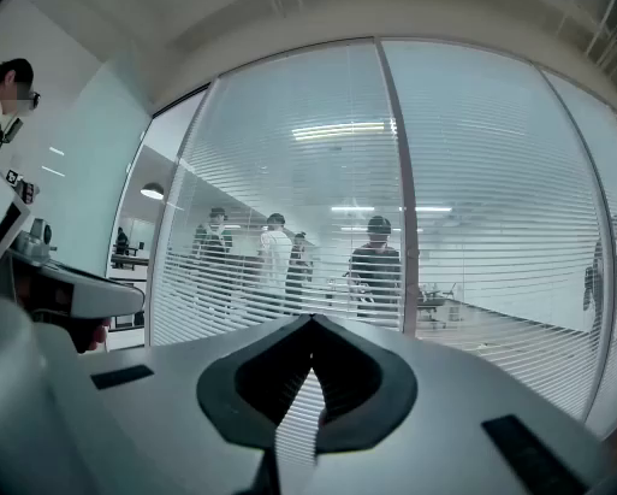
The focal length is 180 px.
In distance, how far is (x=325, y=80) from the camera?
599 millimetres

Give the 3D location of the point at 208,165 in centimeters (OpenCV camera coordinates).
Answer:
(-47.1, -37.2, 73.2)

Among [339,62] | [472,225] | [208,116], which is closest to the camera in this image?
[472,225]

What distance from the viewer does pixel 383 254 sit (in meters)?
0.48

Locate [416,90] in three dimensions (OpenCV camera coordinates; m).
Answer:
(0.414, -0.575, 0.471)

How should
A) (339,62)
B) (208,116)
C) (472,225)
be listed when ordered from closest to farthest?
(472,225) → (339,62) → (208,116)

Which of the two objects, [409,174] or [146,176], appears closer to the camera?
[409,174]

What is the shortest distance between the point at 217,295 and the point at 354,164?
0.66 meters

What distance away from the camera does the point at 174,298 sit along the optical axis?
0.70 meters

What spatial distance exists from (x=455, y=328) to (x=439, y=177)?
0.42m

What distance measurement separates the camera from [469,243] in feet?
1.32

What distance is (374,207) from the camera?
0.50 meters

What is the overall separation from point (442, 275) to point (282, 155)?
643mm

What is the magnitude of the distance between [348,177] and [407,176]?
0.18 m

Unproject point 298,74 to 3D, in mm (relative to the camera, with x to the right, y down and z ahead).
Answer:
(-49, -836, 650)

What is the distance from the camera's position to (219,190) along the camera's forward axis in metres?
0.69

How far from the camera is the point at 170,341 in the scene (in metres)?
0.69

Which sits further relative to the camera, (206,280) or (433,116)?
(206,280)

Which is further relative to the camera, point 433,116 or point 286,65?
point 286,65

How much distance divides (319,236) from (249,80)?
100.8 centimetres

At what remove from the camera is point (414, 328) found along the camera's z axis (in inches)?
16.71

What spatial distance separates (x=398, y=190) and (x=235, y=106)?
910 mm

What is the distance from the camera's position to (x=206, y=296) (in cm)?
64.8
